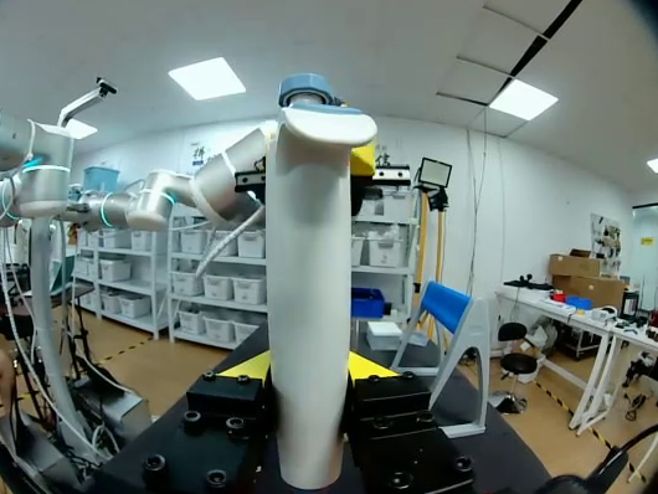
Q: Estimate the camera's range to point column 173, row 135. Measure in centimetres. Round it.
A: 286 centimetres or so.
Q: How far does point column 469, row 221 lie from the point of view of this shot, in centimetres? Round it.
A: 261 centimetres or so.
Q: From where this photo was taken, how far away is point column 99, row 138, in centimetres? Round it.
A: 258 centimetres.
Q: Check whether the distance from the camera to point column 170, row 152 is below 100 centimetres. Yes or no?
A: no
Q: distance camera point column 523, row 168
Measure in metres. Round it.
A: It's about 2.58 metres away.
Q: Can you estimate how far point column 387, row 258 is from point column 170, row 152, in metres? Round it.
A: Straight line: 3.00 metres.
